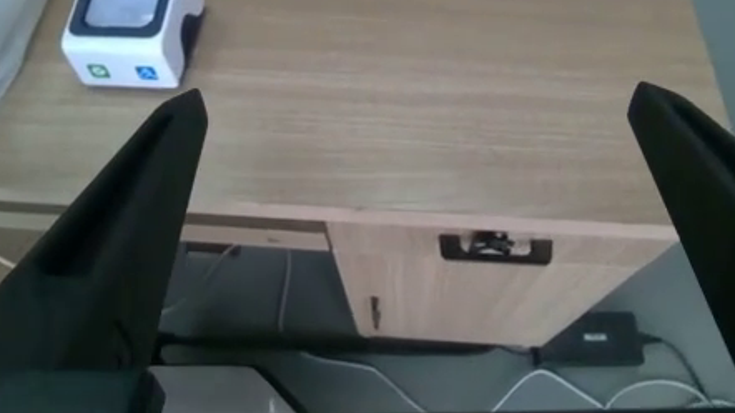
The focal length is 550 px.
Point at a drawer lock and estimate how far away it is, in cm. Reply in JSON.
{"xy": [483, 243], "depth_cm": 49.0}
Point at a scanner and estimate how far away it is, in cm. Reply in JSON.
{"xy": [135, 19], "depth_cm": 47.6}
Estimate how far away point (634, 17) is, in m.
0.54
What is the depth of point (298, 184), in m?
0.45
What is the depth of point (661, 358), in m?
1.07
